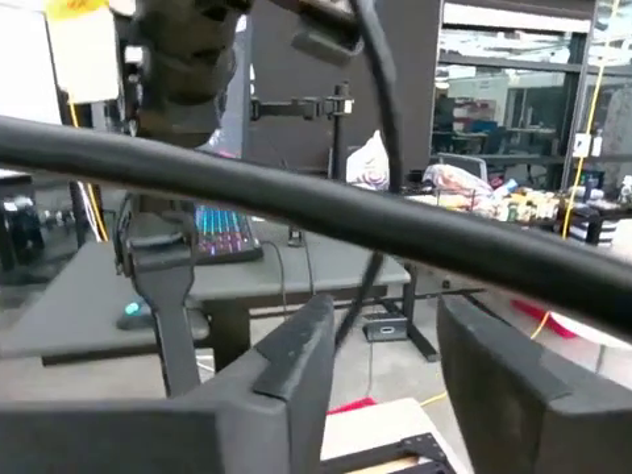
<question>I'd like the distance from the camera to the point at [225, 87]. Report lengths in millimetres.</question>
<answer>305 millimetres</answer>
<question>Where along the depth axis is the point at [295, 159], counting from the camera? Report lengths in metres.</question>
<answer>3.170 metres</answer>
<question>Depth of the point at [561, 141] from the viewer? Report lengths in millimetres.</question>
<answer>3807 millimetres</answer>
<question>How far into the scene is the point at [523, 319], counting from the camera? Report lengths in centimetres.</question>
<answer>280.5 centimetres</answer>
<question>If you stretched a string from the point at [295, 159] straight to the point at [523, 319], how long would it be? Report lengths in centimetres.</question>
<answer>196.8 centimetres</answer>
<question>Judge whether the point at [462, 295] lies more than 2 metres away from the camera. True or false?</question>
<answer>true</answer>
